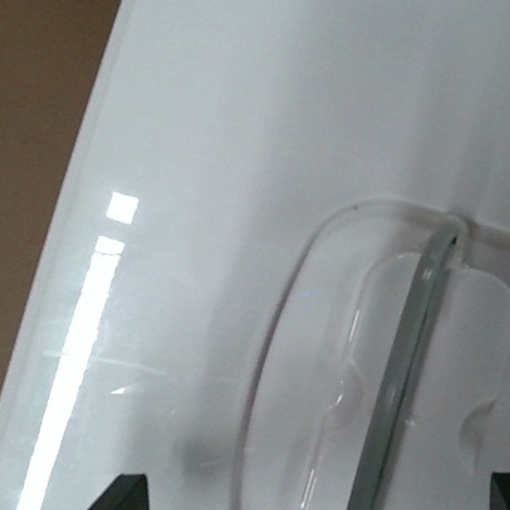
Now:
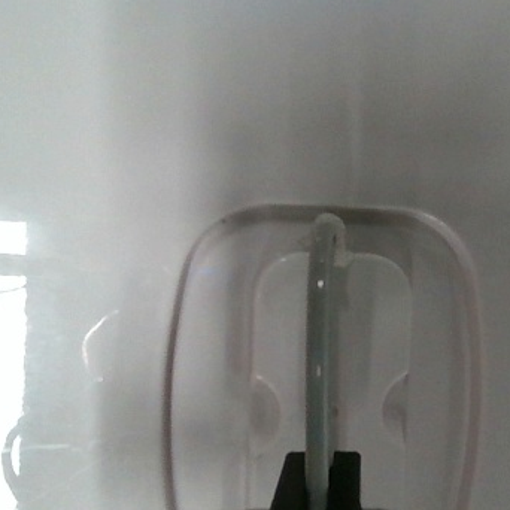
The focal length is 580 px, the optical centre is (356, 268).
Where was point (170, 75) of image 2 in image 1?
[343, 66]
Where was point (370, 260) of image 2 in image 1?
[484, 282]
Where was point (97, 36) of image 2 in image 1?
[290, 18]
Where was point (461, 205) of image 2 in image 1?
out of view
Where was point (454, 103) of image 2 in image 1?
out of view
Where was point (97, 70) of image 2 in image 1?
[282, 48]
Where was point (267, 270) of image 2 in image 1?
[383, 266]
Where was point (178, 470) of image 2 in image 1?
[250, 430]
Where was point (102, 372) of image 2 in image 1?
[209, 317]
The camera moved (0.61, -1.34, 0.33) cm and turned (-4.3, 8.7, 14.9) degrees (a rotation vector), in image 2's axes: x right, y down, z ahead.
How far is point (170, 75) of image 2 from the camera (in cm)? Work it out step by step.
In image 1: (343, 66)
Lens distortion: small
Without the rotation = (343, 66) rotated by (4.3, -8.7, -14.9) degrees = (193, 34)
Shift in y = 34 - 75 = -41 px
Pixels from centre = 34 - 268 = -234 px
Depth = (focal length · move down - pixels from centre · move ahead) / shift = (580 · (-1.34) - (-234) · 0.33) / (-41) = (-777.2 - (-77.22)) / (-41) = -699.98 / (-41) = 17.1 cm
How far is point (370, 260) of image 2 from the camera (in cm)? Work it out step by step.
In image 1: (484, 282)
Lens distortion: small
Without the rotation = (484, 282) rotated by (4.3, -8.7, -14.9) degrees = (389, 217)
Shift in y = 217 - 260 = -43 px
Pixels from centre = 217 - 268 = -51 px
Depth = (focal length · move down - pixels from centre · move ahead) / shift = (580 · (-1.34) - (-51) · 0.33) / (-43) = (-777.2 - (-16.83)) / (-43) = -760.37 / (-43) = 17.7 cm
